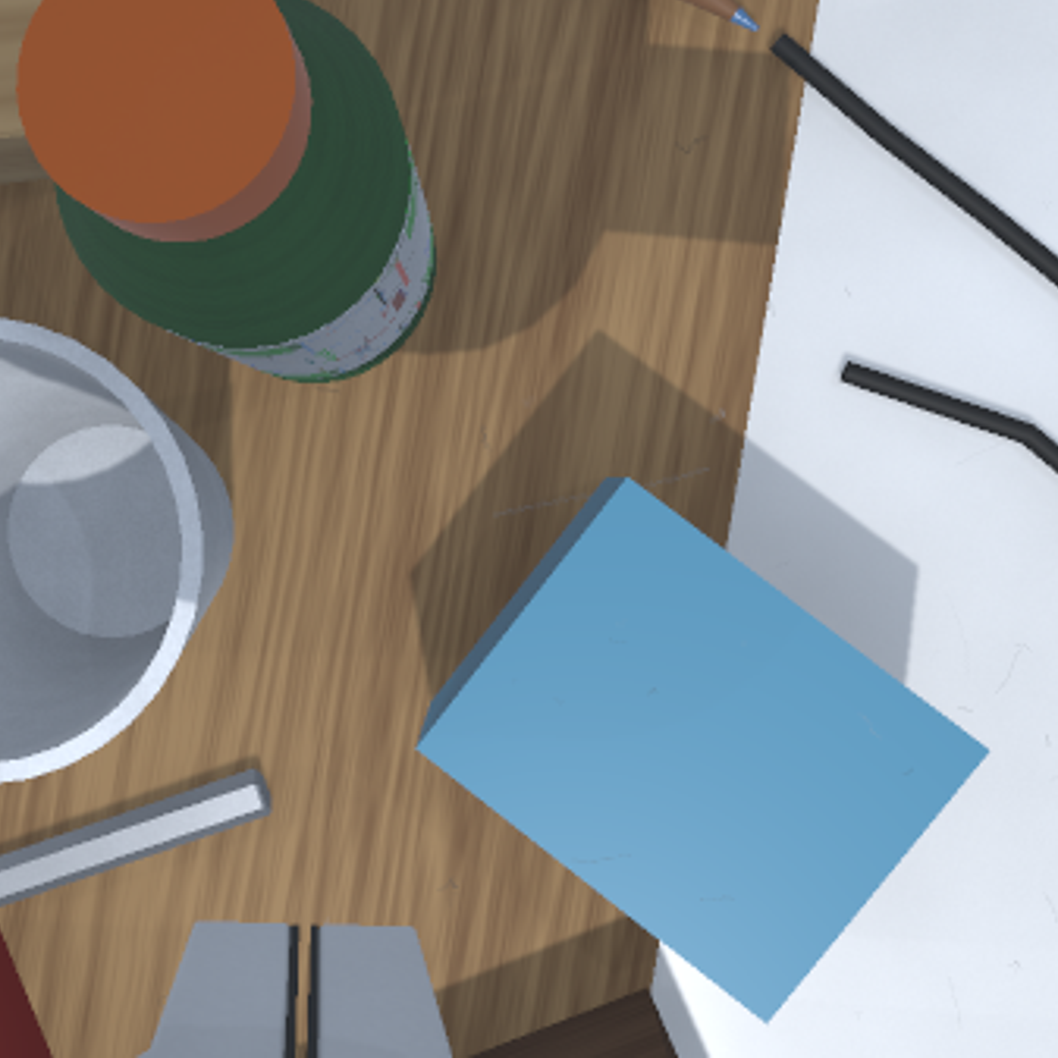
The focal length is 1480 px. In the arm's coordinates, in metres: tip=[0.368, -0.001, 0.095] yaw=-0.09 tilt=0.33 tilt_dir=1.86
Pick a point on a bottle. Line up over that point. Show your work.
Bottle: pixel (227, 161)
Where the gripper would land: (412, 705)
Offset right in the image ≈ -0.014 m
Offset up in the image ≈ 0.077 m
Image right, in the arm's axes = (cos(yaw), sin(yaw)) = (cos(-0.09), sin(-0.09)) = (0.996, -0.090)
Image up, in the arm's axes = (-sin(yaw), cos(yaw)) = (0.090, 0.996)
Move = offset right * image right + offset up * image up = -0.014 * (0.996, -0.090) + 0.077 * (0.090, 0.996) = (-0.007, 0.078) m
Target = tip + move = (0.368, -0.001) + (-0.007, 0.078) = (0.361, 0.077) m
Length of the move = sqrt((-0.007)^2 + 0.078^2) = 0.078 m
Already lined up (within 0.02 m)? 0.078 >= 0.02, so no
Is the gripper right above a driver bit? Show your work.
Driver bit: pixel (124, 839)
Where the gripper would land: (412, 705)
Offset right in the image ≈ -0.055 m
Offset up in the image ≈ -0.027 m
Image right, in the arm's axes = (cos(yaw), sin(yaw)) = (cos(-0.09), sin(-0.09)) = (0.996, -0.090)
Image up, in the arm's axes = (-sin(yaw), cos(yaw)) = (0.090, 0.996)
Move = offset right * image right + offset up * image up = -0.055 * (0.996, -0.090) + (-0.027) * (0.090, 0.996) = (-0.057, -0.022) m
Target = tip + move = (0.368, -0.001) + (-0.057, -0.022) = (0.311, -0.023) m
Length of the move = sqrt((-0.057)^2 + (-0.022)^2) = 0.061 m
Lined up (within 0.02 m)? 0.061 >= 0.02, so no
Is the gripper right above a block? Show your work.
Block: pixel (695, 745)
Where the gripper would land: (412, 705)
Offset right in the image ≈ 0.047 m
Offset up in the image ≈ 0.003 m
Image right, in the arm's axes = (cos(yaw), sin(yaw)) = (cos(-0.09), sin(-0.09)) = (0.996, -0.090)
Image up, in the arm's axes = (-sin(yaw), cos(yaw)) = (0.090, 0.996)
Move = offset right * image right + offset up * image up = 0.047 * (0.996, -0.090) + 0.003 * (0.090, 0.996) = (0.047, -0.001) m
Target = tip + move = (0.368, -0.001) + (0.047, -0.001) = (0.415, -0.002) m
Length of the move = sqrt(0.047^2 + (-0.001)^2) = 0.047 m
Lined up (within 0.02 m)? 0.047 >= 0.02, so no
